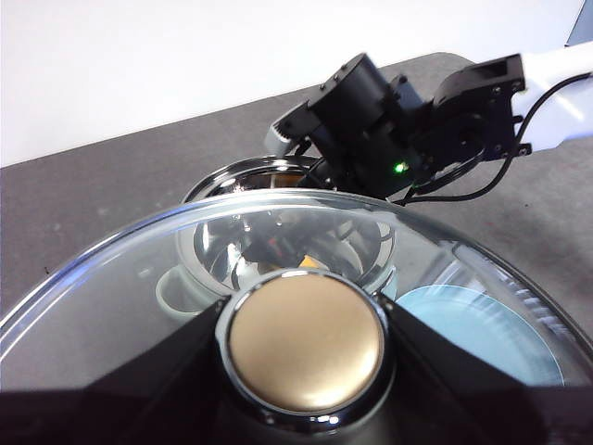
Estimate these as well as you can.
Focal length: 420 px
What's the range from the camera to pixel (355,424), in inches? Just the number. 3.4
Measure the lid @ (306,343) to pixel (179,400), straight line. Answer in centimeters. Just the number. 2.9
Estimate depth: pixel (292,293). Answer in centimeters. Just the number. 10.6
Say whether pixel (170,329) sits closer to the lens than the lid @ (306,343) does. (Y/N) N.
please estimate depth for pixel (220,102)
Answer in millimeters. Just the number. 889
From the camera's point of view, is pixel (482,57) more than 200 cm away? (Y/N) N.
